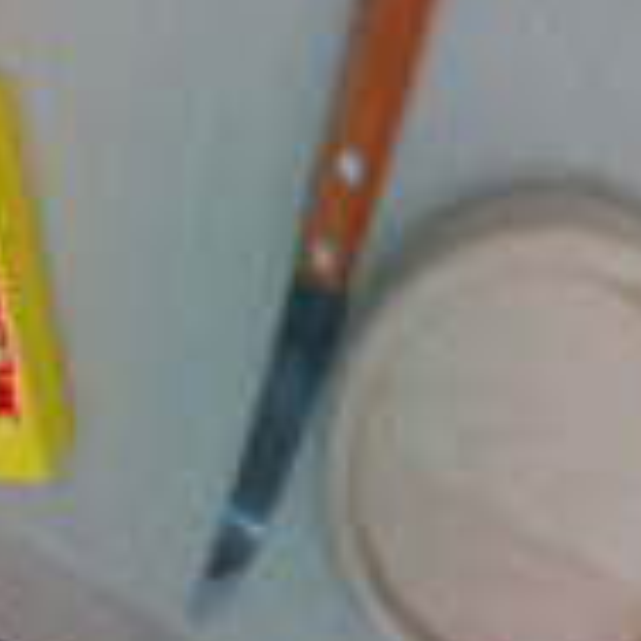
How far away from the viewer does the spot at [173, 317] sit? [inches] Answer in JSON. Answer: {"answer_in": 10.5}
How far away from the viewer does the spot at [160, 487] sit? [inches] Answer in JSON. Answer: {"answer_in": 11.4}
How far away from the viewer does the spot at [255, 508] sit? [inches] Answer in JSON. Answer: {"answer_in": 11.4}
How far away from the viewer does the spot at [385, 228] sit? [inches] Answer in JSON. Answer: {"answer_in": 9.9}
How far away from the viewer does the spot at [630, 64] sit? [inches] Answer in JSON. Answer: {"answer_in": 9.3}
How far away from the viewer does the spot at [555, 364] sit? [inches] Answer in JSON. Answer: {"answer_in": 10.3}
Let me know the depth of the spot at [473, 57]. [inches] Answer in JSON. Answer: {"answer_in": 9.3}
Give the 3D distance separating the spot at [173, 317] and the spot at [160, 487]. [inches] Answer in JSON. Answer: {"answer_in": 2.0}
